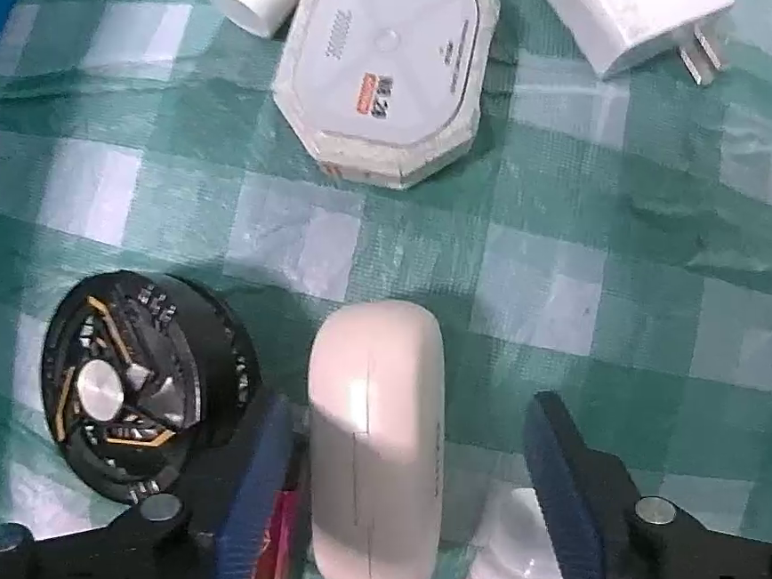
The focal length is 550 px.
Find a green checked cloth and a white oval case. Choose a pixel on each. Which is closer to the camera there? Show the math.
Green checked cloth: at (695, 269), depth: about 14.8 cm
White oval case: at (375, 447), depth: about 11.1 cm
Comparison: 11.1 < 14.8
Answer: white oval case
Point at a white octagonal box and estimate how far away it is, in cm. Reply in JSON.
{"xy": [389, 55], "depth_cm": 13.1}
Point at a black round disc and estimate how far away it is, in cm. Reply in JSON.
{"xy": [135, 385], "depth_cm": 11.3}
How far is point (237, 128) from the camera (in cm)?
15.2
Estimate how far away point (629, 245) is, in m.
0.15
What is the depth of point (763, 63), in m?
0.15
